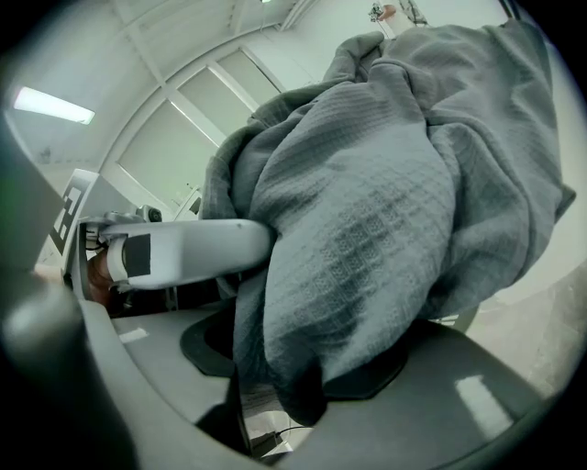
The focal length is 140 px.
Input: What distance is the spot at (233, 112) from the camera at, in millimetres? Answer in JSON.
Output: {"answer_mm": 2070}
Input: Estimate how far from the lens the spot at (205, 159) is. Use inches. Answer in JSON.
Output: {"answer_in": 85.5}
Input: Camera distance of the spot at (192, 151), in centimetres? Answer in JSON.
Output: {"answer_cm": 201.8}
